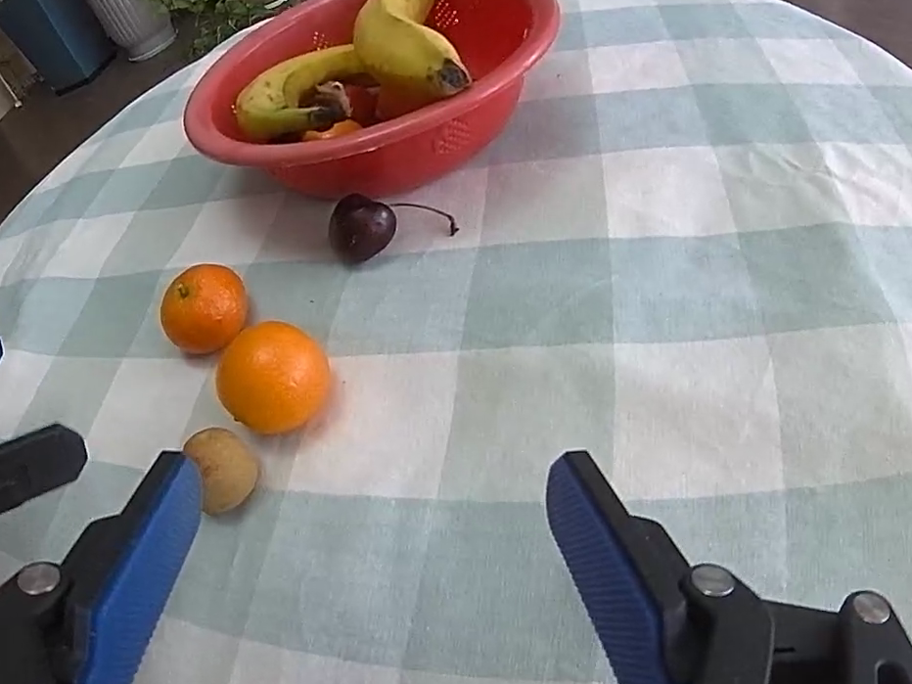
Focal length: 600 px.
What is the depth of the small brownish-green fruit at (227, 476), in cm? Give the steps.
True size ≈ 2.7 cm
Opposite edges: (211, 427), (237, 505)
Size in the image = √((237 - 211)² + (505 - 427)²) = 82 px
Distance = focal length × true size / size in the image = 600 × 2.7 / 82 = 19.8 cm
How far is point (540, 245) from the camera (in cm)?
22.3
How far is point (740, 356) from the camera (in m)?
0.164
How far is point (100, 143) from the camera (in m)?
0.442
